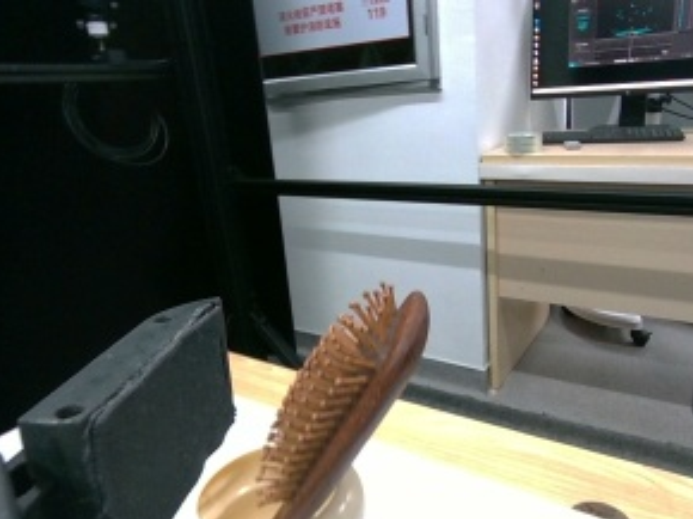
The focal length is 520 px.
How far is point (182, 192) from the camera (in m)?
1.547
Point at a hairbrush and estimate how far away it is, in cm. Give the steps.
Location: (354, 374)
Opposite edges: (265, 503), (409, 295)
Size in the image = √((409 - 265)² + (503 - 295)²) = 253 px
Physical size ≈ 11.7 cm
Distance from the camera = focal length × physical size / size in the image = 520 × 11.7 / 253 = 24.0 cm
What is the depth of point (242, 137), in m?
1.444
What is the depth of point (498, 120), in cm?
147.2
